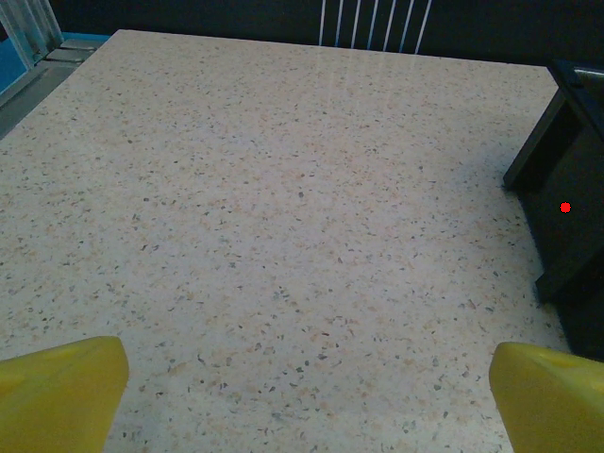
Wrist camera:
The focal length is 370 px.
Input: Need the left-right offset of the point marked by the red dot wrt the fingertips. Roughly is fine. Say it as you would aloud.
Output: Right by fourteen centimetres
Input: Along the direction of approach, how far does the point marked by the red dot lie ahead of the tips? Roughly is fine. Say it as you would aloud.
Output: Twelve centimetres
